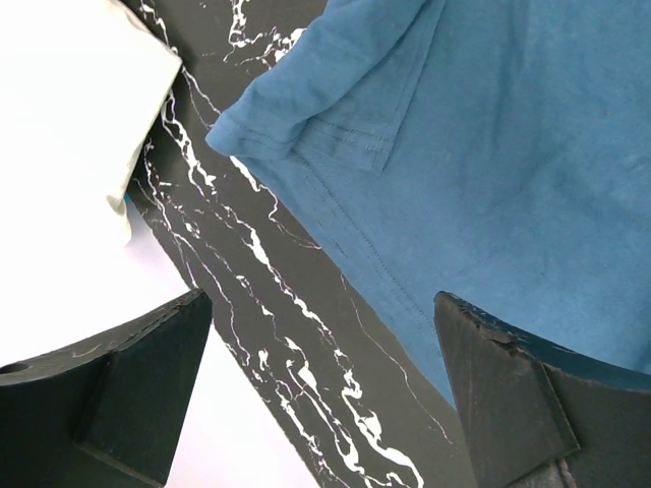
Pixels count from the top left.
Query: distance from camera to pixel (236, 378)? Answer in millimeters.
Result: 377 millimeters
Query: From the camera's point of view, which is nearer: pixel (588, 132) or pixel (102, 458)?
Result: pixel (102, 458)
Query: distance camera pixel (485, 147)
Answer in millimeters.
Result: 192 millimeters
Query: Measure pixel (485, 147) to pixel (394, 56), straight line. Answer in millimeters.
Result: 67 millimeters
